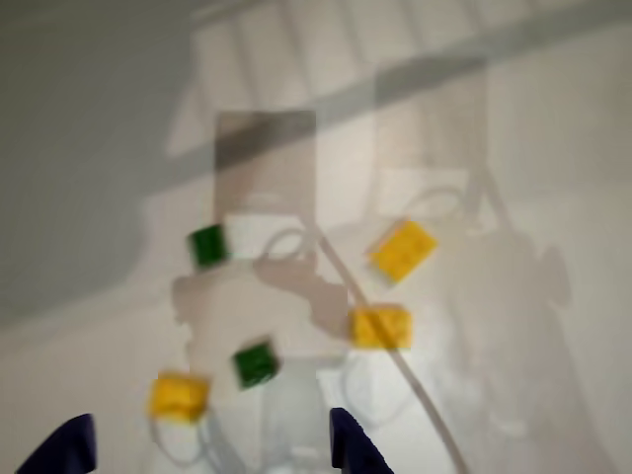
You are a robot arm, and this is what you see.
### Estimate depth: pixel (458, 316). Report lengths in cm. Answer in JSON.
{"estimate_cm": 15.4}

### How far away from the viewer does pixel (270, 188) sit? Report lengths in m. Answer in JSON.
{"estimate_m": 0.173}

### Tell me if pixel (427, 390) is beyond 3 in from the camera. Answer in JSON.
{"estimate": true}

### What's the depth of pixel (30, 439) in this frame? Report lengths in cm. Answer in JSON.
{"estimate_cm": 19.1}

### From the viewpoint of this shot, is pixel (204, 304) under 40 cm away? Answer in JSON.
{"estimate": true}

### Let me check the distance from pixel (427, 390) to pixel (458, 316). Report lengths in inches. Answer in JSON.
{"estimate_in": 1.4}

